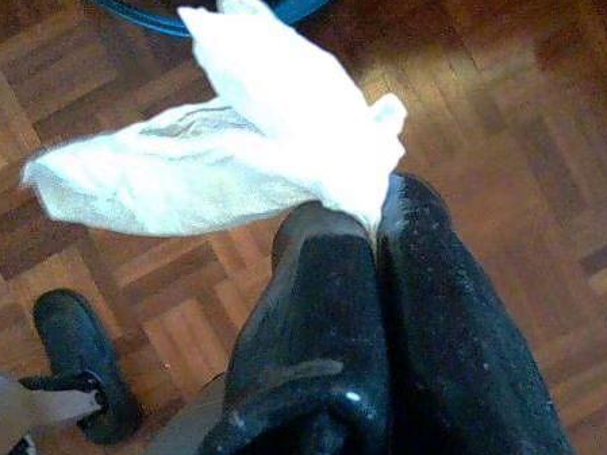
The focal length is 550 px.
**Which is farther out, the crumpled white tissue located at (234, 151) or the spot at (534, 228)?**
The spot at (534, 228)

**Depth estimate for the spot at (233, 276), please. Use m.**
0.657 m

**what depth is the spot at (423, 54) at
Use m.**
0.633 m

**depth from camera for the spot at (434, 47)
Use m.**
0.631 m

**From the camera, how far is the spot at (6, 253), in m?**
0.690 m

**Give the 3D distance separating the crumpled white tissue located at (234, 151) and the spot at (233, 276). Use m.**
0.582 m

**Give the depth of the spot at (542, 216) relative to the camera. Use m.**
0.630 m

